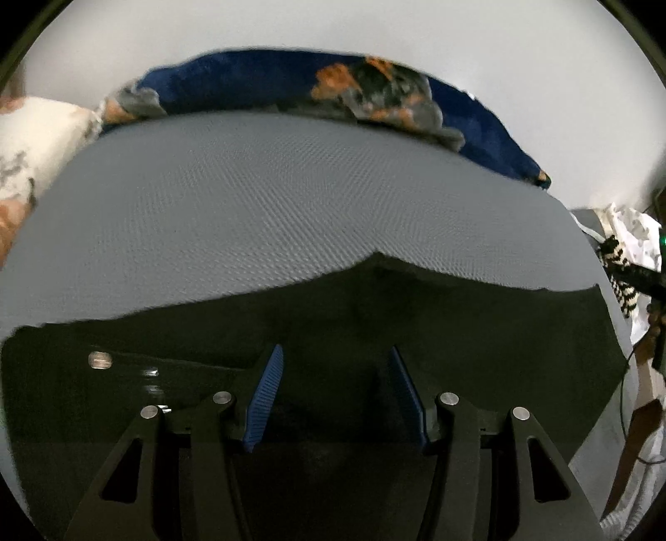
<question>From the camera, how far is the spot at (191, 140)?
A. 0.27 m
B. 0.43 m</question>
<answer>A</answer>
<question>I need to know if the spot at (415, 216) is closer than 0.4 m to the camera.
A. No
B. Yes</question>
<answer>B</answer>
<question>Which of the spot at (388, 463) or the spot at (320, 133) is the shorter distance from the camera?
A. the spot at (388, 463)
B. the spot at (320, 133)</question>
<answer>A</answer>
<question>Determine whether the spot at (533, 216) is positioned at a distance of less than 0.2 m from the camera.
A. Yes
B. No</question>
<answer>B</answer>
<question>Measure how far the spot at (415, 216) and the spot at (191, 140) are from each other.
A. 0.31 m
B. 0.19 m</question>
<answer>A</answer>
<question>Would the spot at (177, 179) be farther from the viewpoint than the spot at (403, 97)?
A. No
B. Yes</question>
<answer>A</answer>
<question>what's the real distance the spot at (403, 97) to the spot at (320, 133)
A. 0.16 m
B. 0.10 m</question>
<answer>A</answer>
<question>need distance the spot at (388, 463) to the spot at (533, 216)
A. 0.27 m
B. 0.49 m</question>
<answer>B</answer>
